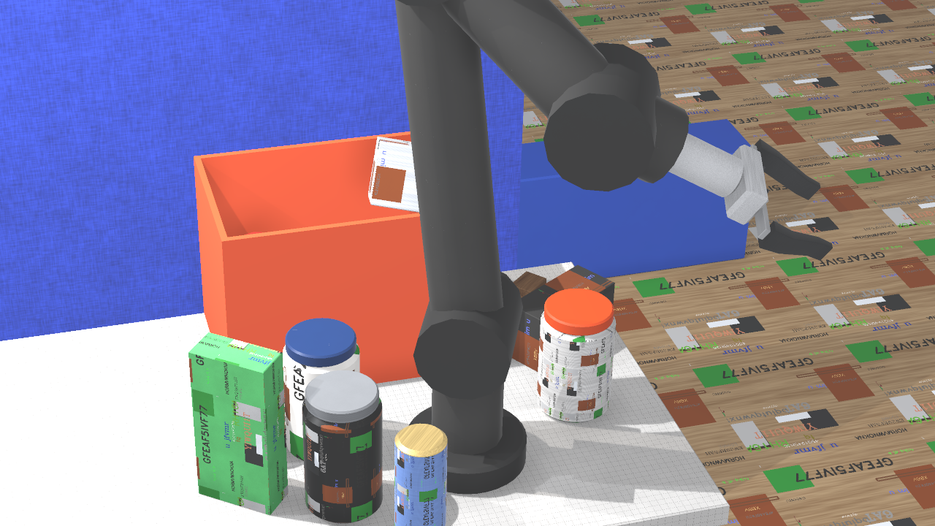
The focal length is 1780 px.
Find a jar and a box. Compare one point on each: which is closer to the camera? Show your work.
Jar: at (342, 446), depth ~ 181.5 cm
Box: at (393, 175), depth ~ 202.2 cm
Depths: 181.5 < 202.2
Closer: jar
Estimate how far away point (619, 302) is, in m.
3.84
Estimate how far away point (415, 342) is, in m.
2.08
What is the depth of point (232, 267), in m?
1.95
